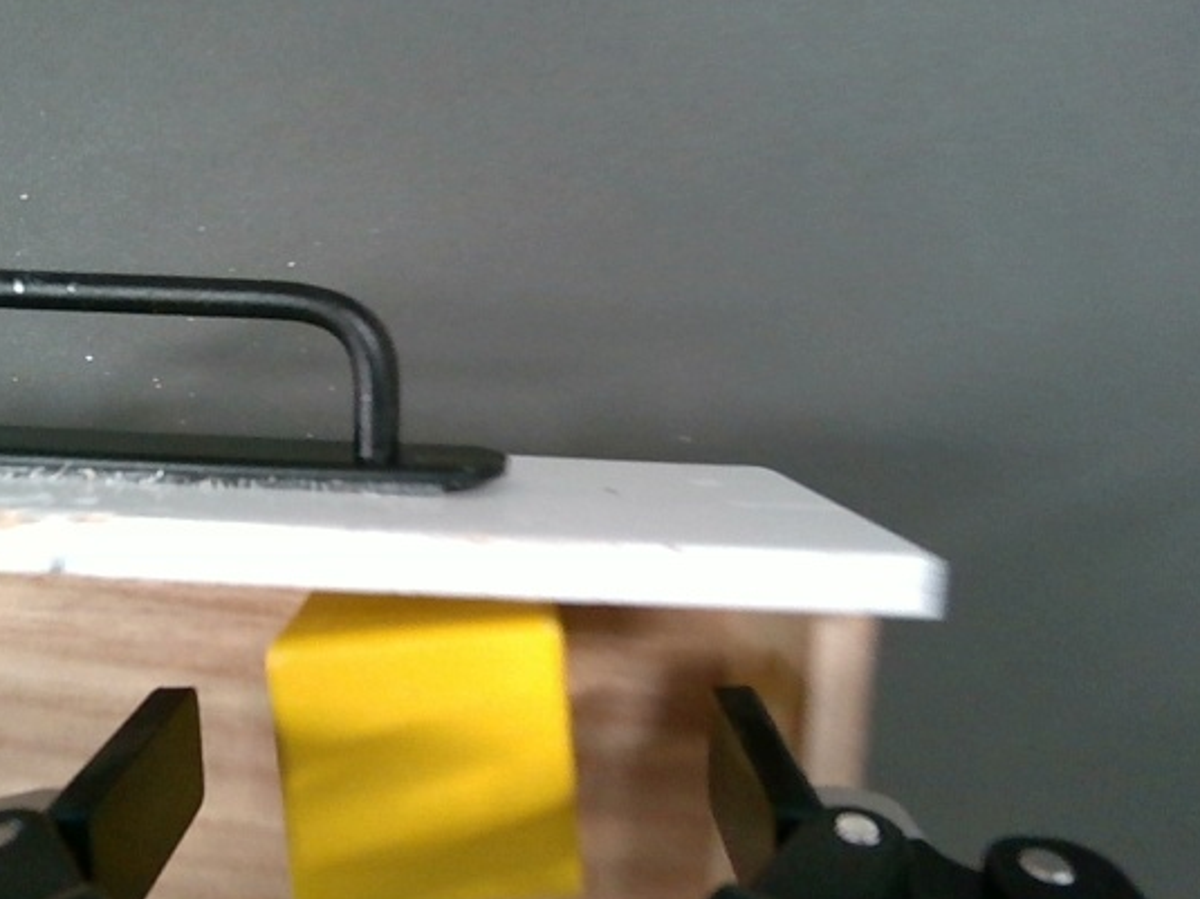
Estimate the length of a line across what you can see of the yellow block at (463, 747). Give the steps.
Real size ≈ 4.9 cm
Endpoints: (279, 762), (572, 739)
Size in the image = √((572 - 279)² + (762 - 739)²) = 294 px
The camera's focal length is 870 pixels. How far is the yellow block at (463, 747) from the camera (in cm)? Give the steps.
Distance from the camera = focal length · real size / size in the image = 870 · 4.9 / 294 = 14.5 cm
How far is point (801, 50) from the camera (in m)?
0.291
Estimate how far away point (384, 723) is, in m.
0.143
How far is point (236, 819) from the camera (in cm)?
20.1
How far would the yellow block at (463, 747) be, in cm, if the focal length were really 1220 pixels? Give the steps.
Distance from the camera = focal length · real size / size in the image = 1220 · 4.9 / 294 = 20.3 cm
